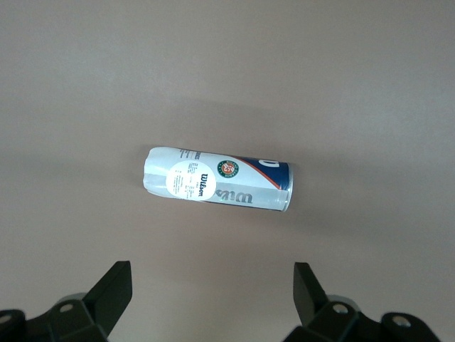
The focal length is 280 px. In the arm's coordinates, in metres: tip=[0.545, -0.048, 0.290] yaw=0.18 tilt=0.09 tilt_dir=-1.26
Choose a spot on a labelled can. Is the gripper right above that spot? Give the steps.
Labelled can: pixel (182, 174)
Where the gripper would land: (220, 190)
Gap right in the image: about -0.052 m
Gap up in the image: about 0.025 m
Image right, in the arm's axes = (cos(yaw), sin(yaw)) = (cos(0.18), sin(0.18)) = (0.984, 0.179)
Image up, in the arm's axes = (-sin(yaw), cos(yaw)) = (-0.179, 0.984)
Move = gap right * image right + gap up * image up = -0.052 * (0.984, 0.179) + 0.025 * (-0.179, 0.984) = (-0.056, 0.015) m
Target = tip + move = (0.545, -0.048) + (-0.056, 0.015) = (0.489, -0.033) m
Distance to move = sqrt((-0.056)^2 + 0.015^2) = 0.058 m
Lined up (within 0.02 m)? 0.058 >= 0.02, so no
